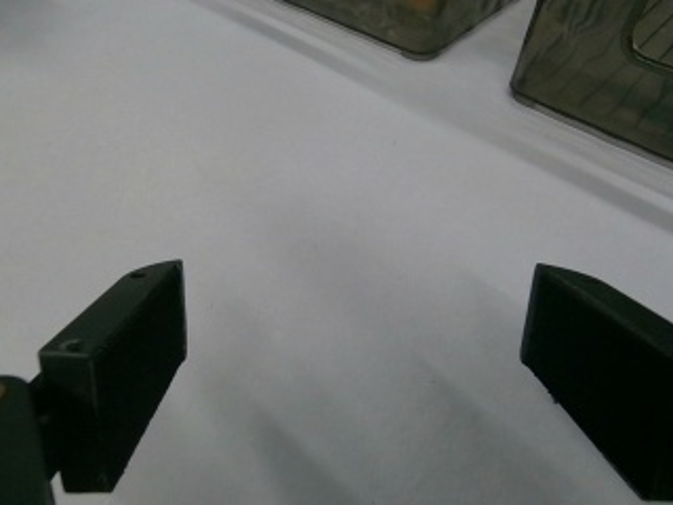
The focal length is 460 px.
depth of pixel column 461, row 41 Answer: approx. 22 cm
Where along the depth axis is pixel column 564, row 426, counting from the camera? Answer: approx. 12 cm
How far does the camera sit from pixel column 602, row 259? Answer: approx. 14 cm
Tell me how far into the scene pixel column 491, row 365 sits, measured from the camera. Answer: approx. 12 cm
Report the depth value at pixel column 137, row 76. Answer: approx. 21 cm
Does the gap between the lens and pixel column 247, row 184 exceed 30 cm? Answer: no
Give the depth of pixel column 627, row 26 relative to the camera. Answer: approx. 15 cm
